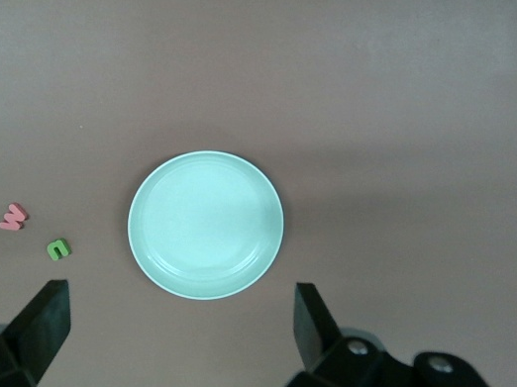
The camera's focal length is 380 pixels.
my fingertips and the blue plate at column 206, row 212, less than 20 in apart?
a) No b) Yes
b) Yes
